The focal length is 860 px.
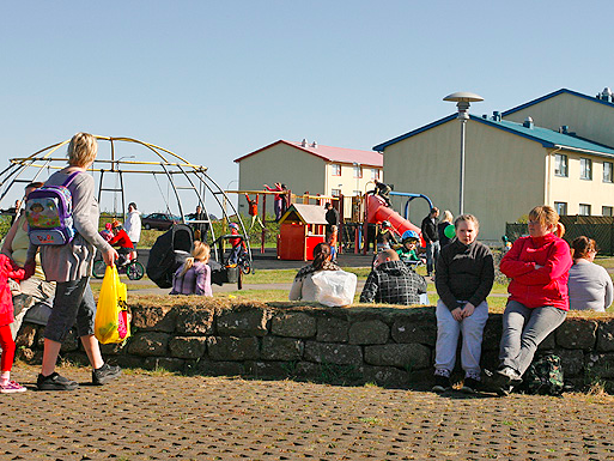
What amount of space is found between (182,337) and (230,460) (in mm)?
2966

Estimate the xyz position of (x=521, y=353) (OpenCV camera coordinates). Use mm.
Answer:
(1646, 947, 6638)

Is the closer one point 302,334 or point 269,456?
point 269,456

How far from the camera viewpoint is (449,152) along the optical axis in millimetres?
45225

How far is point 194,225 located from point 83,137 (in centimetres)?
1450

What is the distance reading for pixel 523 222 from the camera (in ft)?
123

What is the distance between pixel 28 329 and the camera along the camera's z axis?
7577mm

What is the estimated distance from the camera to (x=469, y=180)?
44773 millimetres

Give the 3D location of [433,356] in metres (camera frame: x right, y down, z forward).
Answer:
(1.05, 1.04, 7.14)

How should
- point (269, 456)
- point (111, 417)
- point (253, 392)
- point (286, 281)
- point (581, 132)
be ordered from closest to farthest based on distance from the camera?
point (269, 456) < point (111, 417) < point (253, 392) < point (286, 281) < point (581, 132)

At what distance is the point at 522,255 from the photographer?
7015mm

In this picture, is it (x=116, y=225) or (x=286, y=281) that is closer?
(x=286, y=281)

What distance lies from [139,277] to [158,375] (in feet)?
38.7

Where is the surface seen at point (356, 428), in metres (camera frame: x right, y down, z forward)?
(0.31, 1.25, 5.43)

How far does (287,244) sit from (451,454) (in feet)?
73.4

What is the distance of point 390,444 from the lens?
505 cm

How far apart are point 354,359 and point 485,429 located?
1.86 m

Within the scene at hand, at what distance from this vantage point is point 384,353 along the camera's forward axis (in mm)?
7141

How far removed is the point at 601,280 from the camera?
8.16m

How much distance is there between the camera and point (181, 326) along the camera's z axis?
7.49 m

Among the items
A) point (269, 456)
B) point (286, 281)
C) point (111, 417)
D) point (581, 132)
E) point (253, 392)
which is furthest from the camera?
point (581, 132)

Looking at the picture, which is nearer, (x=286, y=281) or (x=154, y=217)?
(x=286, y=281)

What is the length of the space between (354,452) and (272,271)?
1670 cm
